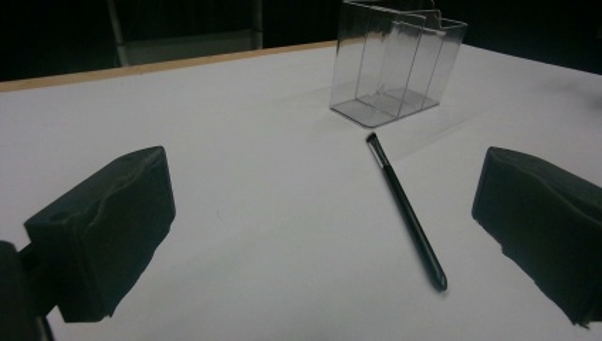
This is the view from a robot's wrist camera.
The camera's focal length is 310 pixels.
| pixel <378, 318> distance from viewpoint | 5 in |
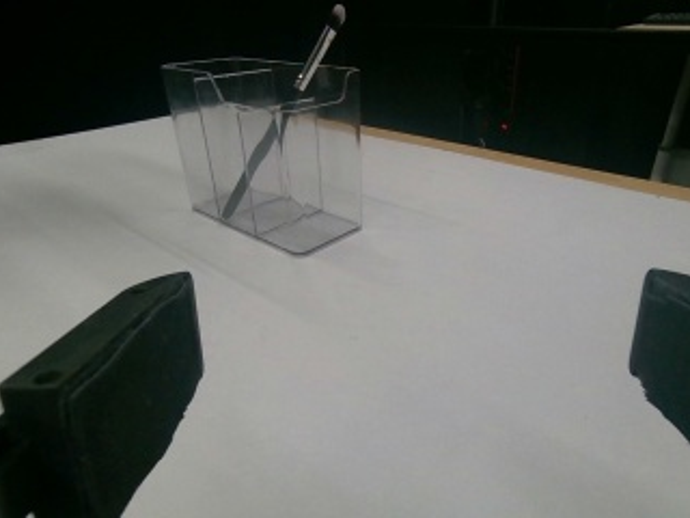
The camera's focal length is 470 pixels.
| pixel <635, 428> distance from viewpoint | 6 in |
